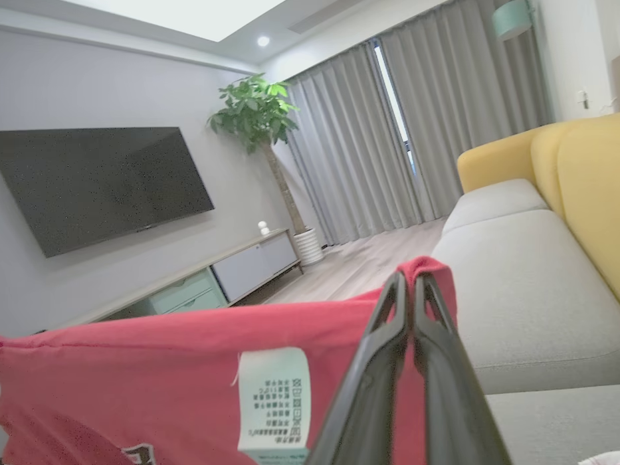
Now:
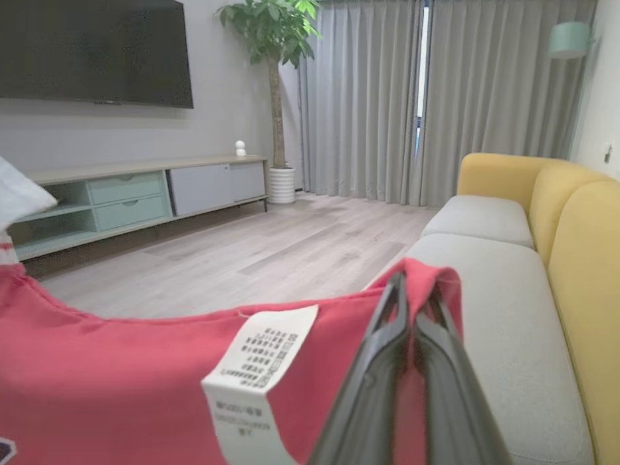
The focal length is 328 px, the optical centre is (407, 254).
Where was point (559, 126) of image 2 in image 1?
[535, 97]
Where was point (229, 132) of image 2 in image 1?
[250, 217]
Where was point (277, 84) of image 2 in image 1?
[275, 162]
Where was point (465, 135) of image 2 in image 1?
[453, 141]
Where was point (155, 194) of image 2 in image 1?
[207, 289]
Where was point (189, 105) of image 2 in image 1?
[210, 207]
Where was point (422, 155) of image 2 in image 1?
[421, 173]
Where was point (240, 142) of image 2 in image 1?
[261, 222]
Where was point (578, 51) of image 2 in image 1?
[524, 25]
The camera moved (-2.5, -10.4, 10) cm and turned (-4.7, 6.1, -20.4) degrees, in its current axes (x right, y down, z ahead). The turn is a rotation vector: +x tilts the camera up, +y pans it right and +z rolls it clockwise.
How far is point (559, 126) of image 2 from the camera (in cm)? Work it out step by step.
In image 1: (535, 97)
Lens distortion: small
Without the rotation = (535, 97) rotated by (4.7, -6.1, 20.4) degrees = (551, 120)
Parallax in x = 551 − 559 = -8 px, too small to triangulate
Depth ≈ 308.4 cm
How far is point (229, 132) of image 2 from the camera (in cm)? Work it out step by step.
In image 1: (250, 217)
Lens distortion: small
Without the rotation = (250, 217) rotated by (4.7, -6.1, 20.4) degrees = (232, 124)
Parallax in y = 124 − 132 = -8 px, too small to triangulate
Depth ≈ 286.9 cm
